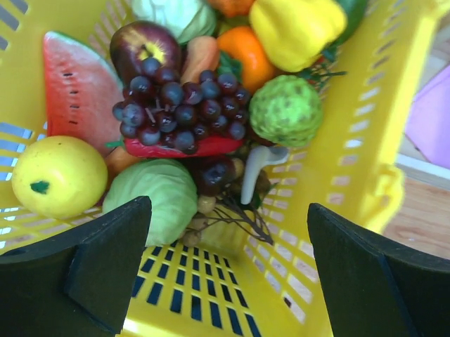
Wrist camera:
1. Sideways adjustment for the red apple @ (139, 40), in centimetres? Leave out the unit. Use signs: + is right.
-9.1
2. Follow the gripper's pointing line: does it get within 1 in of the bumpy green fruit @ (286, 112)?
No
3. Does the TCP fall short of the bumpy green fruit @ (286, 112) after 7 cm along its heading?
Yes
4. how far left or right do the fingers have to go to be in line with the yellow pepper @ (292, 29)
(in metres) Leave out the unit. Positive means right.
0.056
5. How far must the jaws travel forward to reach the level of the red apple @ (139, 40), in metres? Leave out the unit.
0.184
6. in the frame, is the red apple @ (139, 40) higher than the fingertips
Yes
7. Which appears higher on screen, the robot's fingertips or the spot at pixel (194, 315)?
The robot's fingertips
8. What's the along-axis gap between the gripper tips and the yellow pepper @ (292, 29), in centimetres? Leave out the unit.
18.3
